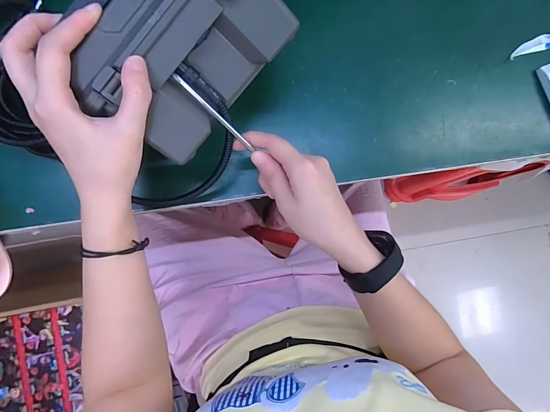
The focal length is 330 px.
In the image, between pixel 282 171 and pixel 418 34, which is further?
pixel 418 34

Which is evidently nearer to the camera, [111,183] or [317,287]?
[111,183]

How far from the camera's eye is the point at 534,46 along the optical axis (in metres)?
0.384

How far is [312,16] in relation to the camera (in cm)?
38.3

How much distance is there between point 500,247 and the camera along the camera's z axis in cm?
119.9

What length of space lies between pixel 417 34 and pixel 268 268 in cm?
38.2

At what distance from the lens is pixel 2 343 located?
909 millimetres

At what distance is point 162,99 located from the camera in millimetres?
273

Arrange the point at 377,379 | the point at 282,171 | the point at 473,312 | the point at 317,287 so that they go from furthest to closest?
1. the point at 473,312
2. the point at 317,287
3. the point at 282,171
4. the point at 377,379

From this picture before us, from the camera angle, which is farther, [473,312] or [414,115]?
[473,312]

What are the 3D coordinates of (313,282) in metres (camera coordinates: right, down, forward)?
(0.059, 0.114, 0.486)

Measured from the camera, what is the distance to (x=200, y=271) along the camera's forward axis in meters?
0.534

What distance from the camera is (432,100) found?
15.08 inches

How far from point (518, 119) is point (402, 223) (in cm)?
128.3

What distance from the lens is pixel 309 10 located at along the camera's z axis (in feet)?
1.257

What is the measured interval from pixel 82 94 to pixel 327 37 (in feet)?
0.877

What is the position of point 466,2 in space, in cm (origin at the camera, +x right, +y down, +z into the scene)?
(24.4, -26.0, 39.8)

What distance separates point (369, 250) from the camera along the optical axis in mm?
303

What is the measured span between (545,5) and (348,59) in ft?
0.878

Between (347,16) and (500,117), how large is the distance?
0.740ft

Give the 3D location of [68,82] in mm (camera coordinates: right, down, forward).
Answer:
(-146, -88, 245)

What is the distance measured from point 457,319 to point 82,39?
5.478ft

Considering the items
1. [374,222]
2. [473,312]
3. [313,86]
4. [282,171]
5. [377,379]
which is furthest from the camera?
[473,312]
